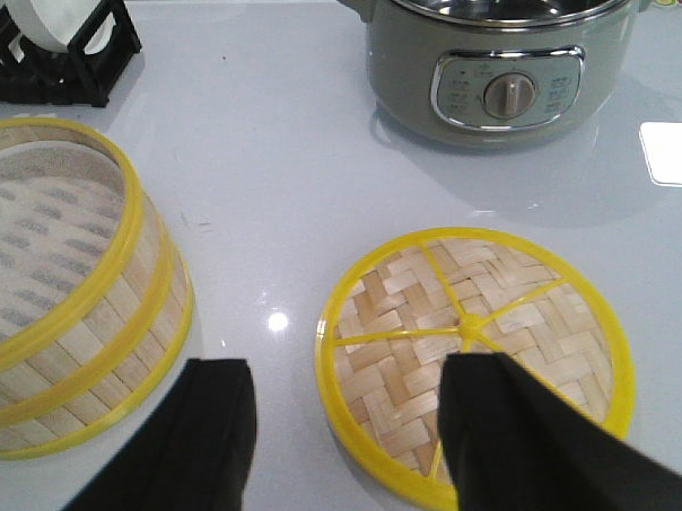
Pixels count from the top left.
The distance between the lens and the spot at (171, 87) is 64.1 cm.
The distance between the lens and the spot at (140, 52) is 68.9 cm.
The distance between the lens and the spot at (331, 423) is 37.5 cm.
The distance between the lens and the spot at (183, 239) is 50.2 cm.
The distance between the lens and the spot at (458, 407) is 9.7 cm.
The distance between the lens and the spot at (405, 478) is 34.6 cm.
